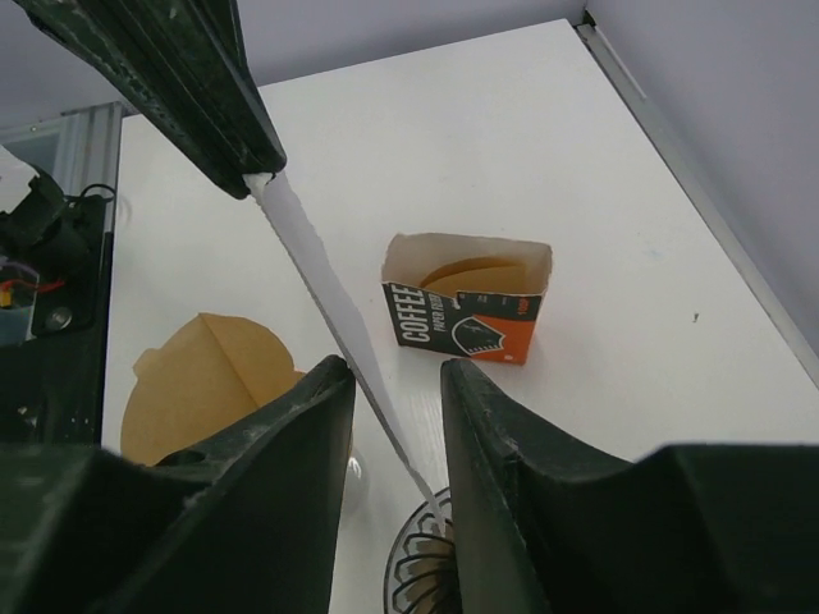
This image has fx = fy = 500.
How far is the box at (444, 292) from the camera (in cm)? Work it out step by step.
Real span ≈ 13.0 cm
Opposite edges: (383, 285), (541, 305)
Span in pixels = √((541 − 383)² + (305 − 285)²) = 159 px
Depth = focal length × real span ÷ span in pixels = 500 × 13.0 ÷ 159 = 40.9 cm
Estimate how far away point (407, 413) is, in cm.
49.6
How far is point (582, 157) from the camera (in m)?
0.638
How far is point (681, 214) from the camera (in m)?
0.585
